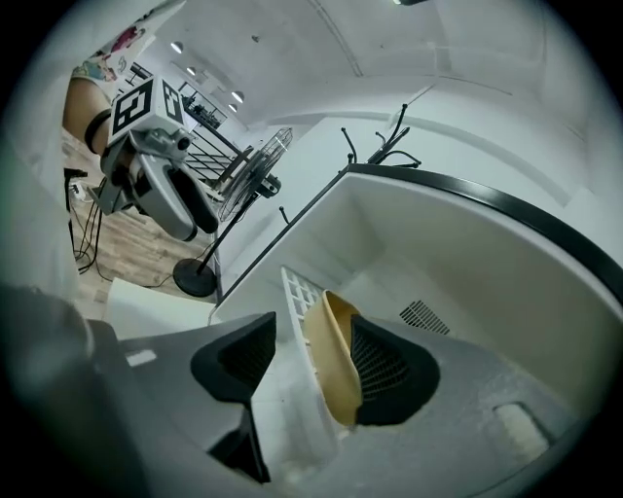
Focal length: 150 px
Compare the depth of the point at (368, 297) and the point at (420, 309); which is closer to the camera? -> point at (420, 309)
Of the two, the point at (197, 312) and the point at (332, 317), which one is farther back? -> point at (197, 312)
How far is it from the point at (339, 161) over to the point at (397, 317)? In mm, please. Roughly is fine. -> 1085
